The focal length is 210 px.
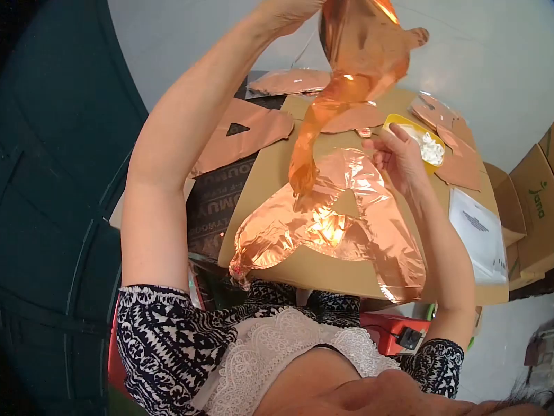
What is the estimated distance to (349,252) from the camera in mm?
391

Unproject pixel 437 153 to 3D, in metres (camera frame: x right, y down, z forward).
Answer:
(0.431, -0.149, 0.440)

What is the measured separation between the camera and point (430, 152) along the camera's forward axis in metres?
0.436

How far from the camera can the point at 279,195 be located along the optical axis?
465mm

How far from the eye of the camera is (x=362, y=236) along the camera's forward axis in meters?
0.406

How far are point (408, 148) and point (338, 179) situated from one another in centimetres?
20.5

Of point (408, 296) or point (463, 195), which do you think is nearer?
point (408, 296)

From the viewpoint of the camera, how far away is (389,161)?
0.334 m

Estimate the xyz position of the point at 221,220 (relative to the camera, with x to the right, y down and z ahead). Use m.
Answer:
(-0.123, 0.027, 0.458)

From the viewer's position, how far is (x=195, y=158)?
222 millimetres

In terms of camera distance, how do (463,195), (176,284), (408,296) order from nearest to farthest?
(176,284)
(408,296)
(463,195)

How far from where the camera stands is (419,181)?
272mm

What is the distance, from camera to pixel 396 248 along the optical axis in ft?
1.265

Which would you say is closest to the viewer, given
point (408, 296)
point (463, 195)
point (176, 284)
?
point (176, 284)

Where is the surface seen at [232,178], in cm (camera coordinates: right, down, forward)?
(-10.9, -7.1, 51.0)

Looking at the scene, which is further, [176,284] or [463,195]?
[463,195]

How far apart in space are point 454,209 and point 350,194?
296 millimetres

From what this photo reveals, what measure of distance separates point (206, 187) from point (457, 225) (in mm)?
639

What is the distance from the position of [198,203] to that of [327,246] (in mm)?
305

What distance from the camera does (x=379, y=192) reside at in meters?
0.452

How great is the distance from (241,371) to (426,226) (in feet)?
1.046

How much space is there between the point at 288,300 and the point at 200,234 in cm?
33.0
